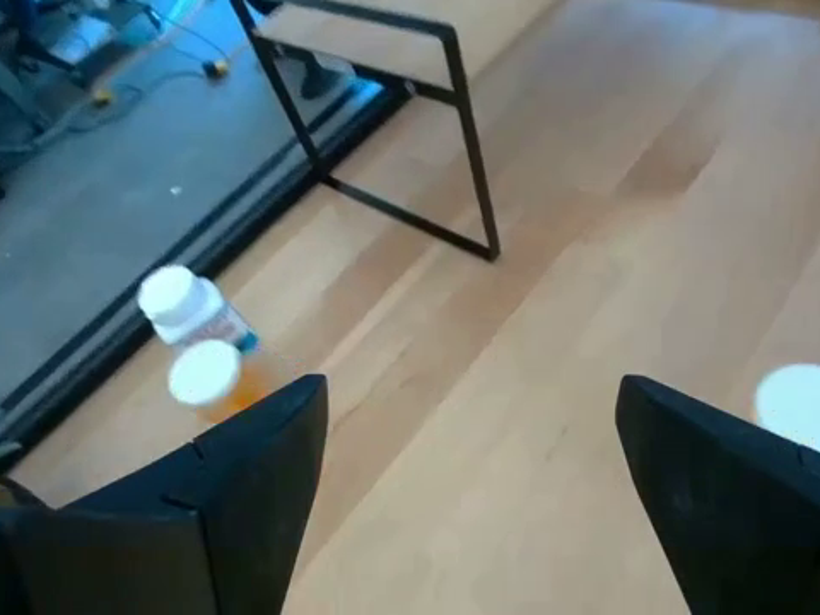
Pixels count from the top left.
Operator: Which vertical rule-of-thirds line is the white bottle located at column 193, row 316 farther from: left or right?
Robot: right
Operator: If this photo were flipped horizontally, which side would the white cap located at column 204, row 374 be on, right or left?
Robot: right
